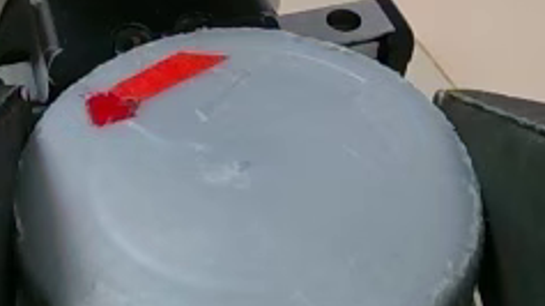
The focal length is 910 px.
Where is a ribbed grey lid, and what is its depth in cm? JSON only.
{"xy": [240, 226], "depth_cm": 8.4}
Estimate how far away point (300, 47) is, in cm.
10.5
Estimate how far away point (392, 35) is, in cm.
14.5
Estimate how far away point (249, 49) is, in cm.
10.5
